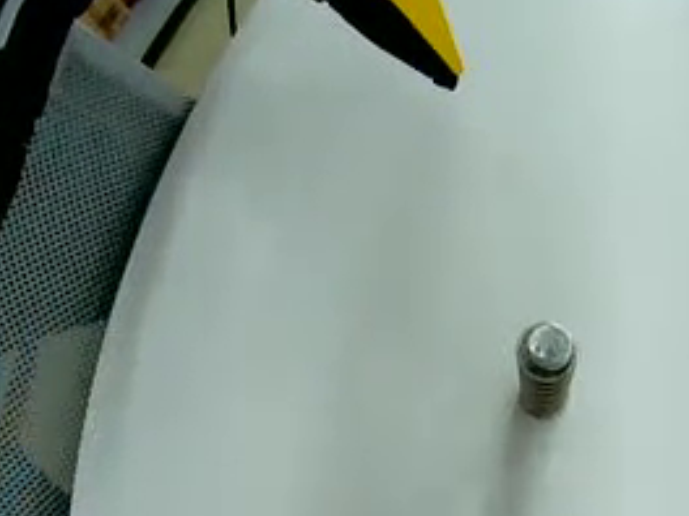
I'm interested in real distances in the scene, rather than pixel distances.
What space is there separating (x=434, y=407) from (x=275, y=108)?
0.174 meters

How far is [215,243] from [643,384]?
18.9cm

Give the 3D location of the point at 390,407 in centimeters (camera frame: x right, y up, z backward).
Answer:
(1.6, -5.3, -19.2)

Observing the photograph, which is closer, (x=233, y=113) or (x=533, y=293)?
(x=533, y=293)

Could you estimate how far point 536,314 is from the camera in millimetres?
190

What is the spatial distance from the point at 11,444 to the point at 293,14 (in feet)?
0.909

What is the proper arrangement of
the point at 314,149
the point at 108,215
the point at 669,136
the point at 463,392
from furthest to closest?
the point at 108,215 → the point at 314,149 → the point at 669,136 → the point at 463,392

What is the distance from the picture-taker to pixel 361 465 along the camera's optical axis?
18.6cm

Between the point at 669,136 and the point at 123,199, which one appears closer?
the point at 669,136

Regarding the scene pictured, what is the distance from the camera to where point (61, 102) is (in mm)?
264

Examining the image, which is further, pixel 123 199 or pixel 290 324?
pixel 123 199

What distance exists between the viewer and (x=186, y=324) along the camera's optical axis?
237 mm

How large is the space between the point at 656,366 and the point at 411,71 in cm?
17.8

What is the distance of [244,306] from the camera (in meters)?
0.231

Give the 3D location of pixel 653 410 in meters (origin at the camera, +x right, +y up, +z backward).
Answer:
(0.105, -0.049, -0.162)

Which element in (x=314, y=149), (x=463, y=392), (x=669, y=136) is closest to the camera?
(x=463, y=392)

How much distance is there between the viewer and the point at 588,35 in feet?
0.806

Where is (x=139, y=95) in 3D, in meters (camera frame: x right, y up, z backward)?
(-0.118, 0.097, -0.293)

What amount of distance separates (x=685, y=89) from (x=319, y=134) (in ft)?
0.560

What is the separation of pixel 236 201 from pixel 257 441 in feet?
0.366

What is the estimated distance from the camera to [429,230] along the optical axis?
0.717ft

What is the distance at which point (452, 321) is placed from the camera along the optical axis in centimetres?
19.9

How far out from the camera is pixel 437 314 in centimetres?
20.2
